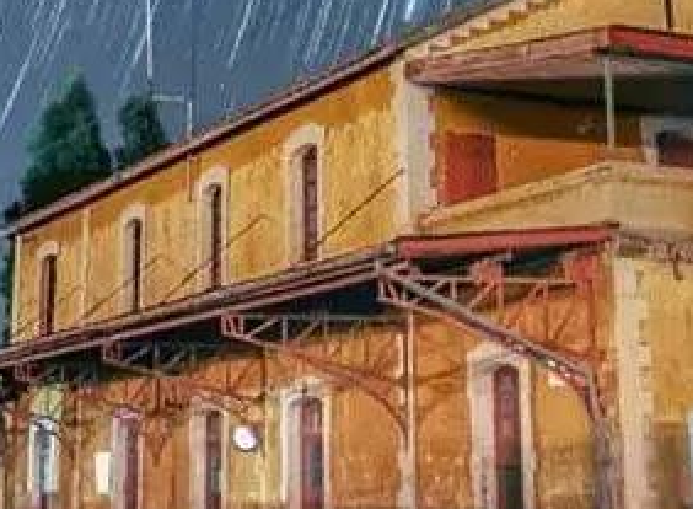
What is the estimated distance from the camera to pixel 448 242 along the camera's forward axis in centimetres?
1488

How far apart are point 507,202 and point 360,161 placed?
11.5ft

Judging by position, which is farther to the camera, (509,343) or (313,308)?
(313,308)

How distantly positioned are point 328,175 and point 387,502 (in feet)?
18.4

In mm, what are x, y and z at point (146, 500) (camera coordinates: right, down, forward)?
(-4044, 4962, 24800)

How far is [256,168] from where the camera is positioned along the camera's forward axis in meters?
22.8

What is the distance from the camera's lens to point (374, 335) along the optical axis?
19.1 meters

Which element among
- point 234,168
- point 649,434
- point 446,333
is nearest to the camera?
point 649,434

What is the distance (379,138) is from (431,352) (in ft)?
11.9

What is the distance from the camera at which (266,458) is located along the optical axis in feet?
70.1

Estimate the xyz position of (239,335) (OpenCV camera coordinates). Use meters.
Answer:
(-1.57, 1.19, 18.18)

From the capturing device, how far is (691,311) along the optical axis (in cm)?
1566

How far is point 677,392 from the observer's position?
50.3 feet

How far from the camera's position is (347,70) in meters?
20.0

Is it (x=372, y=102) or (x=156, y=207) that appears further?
(x=156, y=207)

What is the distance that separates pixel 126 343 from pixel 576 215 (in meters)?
9.98

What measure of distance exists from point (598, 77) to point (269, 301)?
5.88 meters

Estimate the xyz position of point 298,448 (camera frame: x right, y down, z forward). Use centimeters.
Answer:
(-81, 326, 2077)

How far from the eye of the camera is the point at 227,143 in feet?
78.2

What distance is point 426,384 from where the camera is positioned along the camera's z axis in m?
18.1

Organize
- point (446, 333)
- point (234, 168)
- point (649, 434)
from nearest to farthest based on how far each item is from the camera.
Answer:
point (649, 434), point (446, 333), point (234, 168)

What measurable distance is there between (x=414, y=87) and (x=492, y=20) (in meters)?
1.84

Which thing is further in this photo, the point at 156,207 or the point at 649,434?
the point at 156,207
